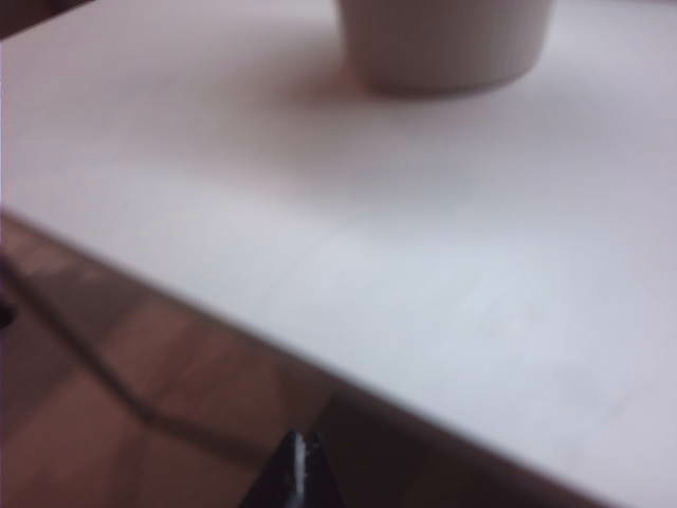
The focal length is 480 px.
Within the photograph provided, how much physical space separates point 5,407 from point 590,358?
1364 mm

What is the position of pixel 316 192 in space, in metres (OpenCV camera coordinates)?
(-0.020, -0.044, 0.348)

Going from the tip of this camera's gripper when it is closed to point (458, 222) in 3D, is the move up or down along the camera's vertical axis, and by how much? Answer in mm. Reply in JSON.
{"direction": "up", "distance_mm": 56}

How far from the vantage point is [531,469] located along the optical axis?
0.199 metres

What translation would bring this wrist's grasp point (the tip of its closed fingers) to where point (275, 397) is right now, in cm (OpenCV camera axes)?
(-14.7, 29.0, 99.2)

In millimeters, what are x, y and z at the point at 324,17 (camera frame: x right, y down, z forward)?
(-25, -285, 587)

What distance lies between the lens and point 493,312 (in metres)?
0.254

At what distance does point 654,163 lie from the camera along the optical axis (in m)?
0.324

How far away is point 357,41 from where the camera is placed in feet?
1.407

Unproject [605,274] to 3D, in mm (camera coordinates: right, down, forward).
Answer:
(142, 12, 262)

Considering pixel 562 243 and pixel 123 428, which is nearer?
pixel 562 243

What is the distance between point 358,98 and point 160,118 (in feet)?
0.618

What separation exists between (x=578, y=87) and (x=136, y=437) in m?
1.080

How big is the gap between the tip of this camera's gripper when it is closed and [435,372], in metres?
0.150

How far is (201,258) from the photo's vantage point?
0.313 metres

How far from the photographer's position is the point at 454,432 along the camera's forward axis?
21.4cm

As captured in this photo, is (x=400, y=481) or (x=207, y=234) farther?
(x=400, y=481)

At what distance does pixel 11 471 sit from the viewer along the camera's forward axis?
1.048 m

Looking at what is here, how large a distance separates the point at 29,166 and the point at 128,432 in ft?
2.744

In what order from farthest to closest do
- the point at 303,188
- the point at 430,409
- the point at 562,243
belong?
the point at 303,188 → the point at 562,243 → the point at 430,409

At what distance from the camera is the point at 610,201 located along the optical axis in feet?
0.994

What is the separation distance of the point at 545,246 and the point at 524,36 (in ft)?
0.701

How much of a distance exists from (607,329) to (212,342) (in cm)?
110.4

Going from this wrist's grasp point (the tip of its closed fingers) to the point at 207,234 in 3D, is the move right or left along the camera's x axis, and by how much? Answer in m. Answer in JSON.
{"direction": "left", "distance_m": 0.085}

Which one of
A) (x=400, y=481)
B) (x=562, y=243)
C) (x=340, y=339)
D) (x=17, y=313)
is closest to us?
(x=340, y=339)

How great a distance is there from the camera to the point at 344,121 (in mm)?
414

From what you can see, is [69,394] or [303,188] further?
[69,394]
